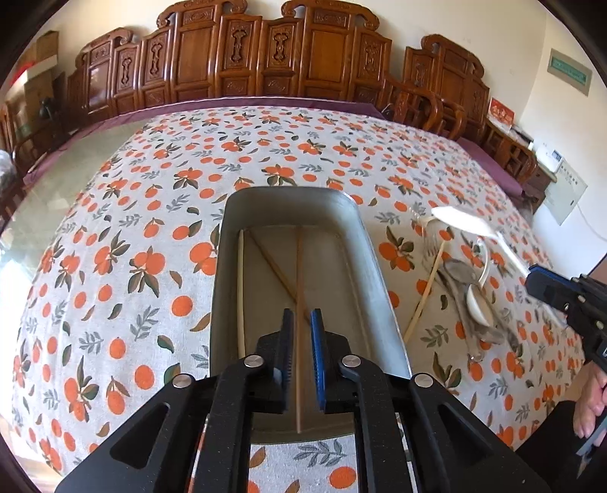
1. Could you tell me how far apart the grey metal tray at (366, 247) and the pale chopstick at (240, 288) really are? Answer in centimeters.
Looks like 11.6 centimeters.
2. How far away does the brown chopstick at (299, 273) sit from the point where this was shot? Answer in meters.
The depth is 0.225 meters.
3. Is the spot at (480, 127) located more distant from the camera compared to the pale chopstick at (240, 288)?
yes
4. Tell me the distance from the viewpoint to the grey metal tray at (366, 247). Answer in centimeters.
Somewhere near 19.2 centimeters.
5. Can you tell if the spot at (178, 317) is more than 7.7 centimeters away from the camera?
yes
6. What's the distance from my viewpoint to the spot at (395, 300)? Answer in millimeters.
219 millimeters or so.
